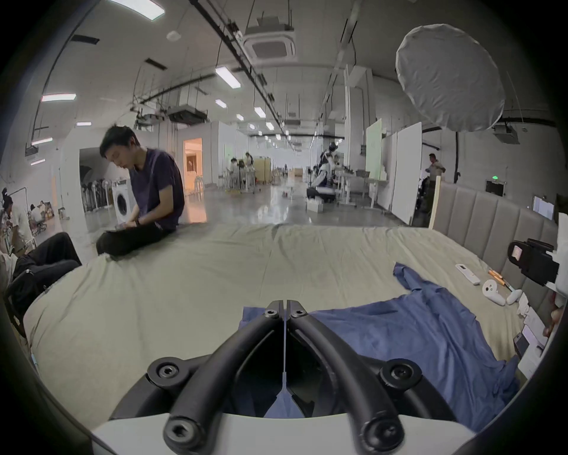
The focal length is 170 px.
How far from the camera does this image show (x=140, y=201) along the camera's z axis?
28.70 inches

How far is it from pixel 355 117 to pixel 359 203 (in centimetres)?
329.6

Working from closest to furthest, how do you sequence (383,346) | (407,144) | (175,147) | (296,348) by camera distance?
1. (296,348)
2. (383,346)
3. (407,144)
4. (175,147)

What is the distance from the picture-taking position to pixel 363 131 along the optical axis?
190.01 inches

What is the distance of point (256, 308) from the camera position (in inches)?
14.05

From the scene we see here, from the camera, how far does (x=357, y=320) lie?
31.5 centimetres

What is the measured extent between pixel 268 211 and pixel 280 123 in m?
5.476

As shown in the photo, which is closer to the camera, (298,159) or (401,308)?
(401,308)

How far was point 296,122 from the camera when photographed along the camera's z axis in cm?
661.5

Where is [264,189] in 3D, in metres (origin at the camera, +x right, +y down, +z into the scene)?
(-0.703, -1.392, 5.932)

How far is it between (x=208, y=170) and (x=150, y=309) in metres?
7.195

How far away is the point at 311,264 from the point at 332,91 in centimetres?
743.7

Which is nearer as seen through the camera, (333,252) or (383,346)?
(383,346)

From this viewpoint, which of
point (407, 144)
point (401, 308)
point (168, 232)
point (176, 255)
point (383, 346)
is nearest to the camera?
point (383, 346)

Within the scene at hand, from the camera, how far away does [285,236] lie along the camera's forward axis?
78.6cm

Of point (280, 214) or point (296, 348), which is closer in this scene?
point (296, 348)

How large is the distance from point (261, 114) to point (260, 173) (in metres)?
2.780

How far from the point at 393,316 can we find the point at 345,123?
21.536ft

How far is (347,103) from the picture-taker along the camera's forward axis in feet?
15.255

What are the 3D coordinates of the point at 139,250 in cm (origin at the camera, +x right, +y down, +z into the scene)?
(-67.3, 10.1, 59.0)

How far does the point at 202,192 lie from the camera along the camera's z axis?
567.1 centimetres

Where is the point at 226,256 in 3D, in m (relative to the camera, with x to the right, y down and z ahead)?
(-0.212, 0.104, 0.593)

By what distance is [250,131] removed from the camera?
6906mm
